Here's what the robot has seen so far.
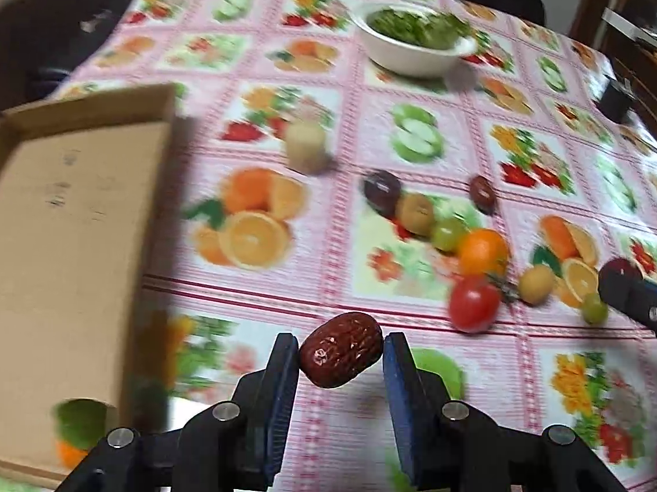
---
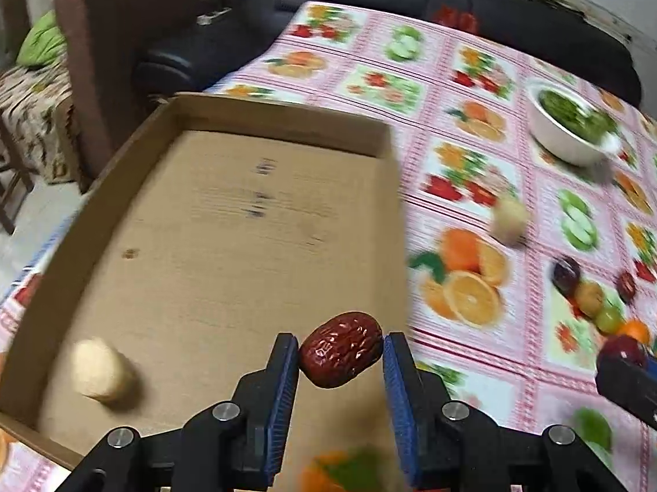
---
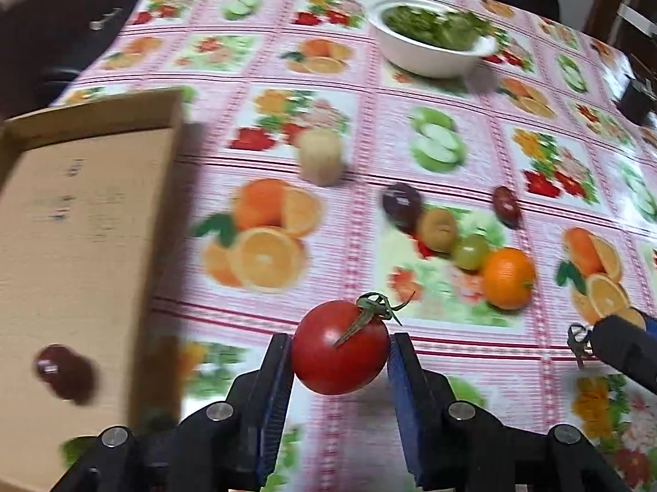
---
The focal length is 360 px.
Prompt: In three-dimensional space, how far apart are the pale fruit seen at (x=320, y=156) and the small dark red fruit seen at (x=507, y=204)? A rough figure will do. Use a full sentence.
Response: The vector from the pale fruit seen at (x=320, y=156) to the small dark red fruit seen at (x=507, y=204) has a length of 13 centimetres.

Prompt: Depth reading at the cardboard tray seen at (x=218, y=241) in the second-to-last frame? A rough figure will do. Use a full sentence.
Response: The depth of the cardboard tray seen at (x=218, y=241) in the second-to-last frame is 23 centimetres.

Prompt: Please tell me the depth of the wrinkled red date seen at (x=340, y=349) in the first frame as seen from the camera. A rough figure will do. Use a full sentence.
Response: The depth at the wrinkled red date seen at (x=340, y=349) in the first frame is 12 centimetres.

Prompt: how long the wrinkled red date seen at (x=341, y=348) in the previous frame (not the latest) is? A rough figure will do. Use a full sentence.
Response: The span of the wrinkled red date seen at (x=341, y=348) in the previous frame (not the latest) along its longest direction is 3 centimetres.

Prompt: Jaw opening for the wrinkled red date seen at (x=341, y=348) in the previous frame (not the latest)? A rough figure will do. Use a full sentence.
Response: To grasp the wrinkled red date seen at (x=341, y=348) in the previous frame (not the latest), the gripper must open about 2 centimetres.

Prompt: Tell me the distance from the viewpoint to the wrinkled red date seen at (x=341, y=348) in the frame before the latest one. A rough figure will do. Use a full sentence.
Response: The camera sees the wrinkled red date seen at (x=341, y=348) in the frame before the latest one at a depth of 12 centimetres.

